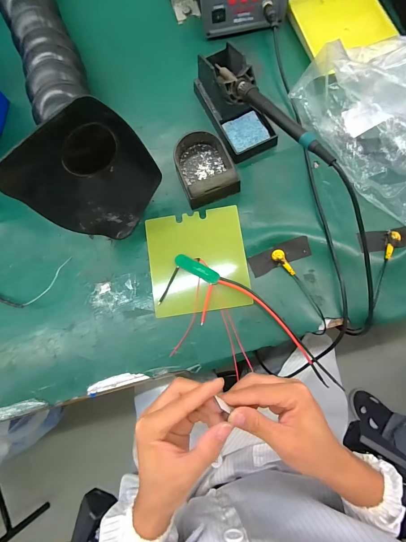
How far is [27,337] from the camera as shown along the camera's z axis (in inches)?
15.27

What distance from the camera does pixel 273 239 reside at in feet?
1.278

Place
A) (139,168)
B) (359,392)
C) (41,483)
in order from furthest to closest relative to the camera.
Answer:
1. (41,483)
2. (359,392)
3. (139,168)

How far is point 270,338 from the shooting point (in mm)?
370

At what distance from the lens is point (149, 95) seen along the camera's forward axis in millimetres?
463

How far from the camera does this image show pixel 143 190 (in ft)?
1.269

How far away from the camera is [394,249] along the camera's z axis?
376mm

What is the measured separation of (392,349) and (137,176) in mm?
1229

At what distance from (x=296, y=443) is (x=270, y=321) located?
5.88 inches

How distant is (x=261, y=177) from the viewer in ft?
1.388

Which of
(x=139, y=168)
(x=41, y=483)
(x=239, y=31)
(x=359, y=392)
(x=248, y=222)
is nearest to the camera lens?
(x=139, y=168)

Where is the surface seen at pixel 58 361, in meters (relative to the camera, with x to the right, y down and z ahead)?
(-0.196, 0.123, 0.384)

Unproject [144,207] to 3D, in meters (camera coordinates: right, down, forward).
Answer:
(-0.084, -0.091, 0.404)

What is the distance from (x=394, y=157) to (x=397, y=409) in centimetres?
114.3

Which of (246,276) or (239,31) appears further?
(239,31)

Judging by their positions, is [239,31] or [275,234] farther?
[239,31]

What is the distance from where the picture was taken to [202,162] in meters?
0.423

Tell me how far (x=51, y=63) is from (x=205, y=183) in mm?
235

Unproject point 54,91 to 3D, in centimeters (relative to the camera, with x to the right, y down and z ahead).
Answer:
(-17.0, -20.5, 32.4)

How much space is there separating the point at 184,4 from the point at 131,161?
36.0 cm

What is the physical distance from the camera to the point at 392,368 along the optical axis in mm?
1135

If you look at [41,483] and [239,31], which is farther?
[41,483]

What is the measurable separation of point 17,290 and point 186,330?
0.806ft
